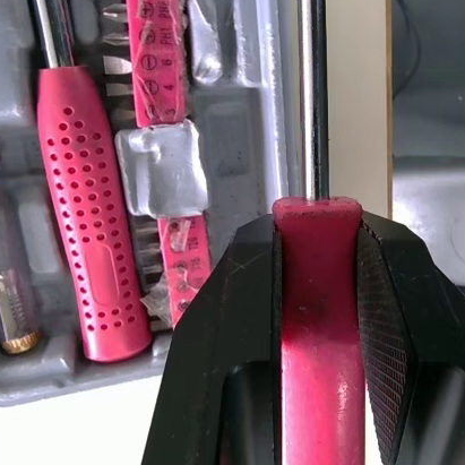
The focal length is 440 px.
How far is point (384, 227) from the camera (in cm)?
8.5
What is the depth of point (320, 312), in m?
0.09
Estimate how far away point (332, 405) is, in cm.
9.3
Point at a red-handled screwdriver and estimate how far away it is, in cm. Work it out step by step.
Location: (74, 128)
Opposite edges: (42, 146), (110, 132)
Size in pixels = √((110 - 42)² + (146 - 132)²) = 69 px
Actual size ≈ 2.1 cm
Depth = focal length · actual size / size in pixels = 440 · 2.1 / 69 = 13.4 cm
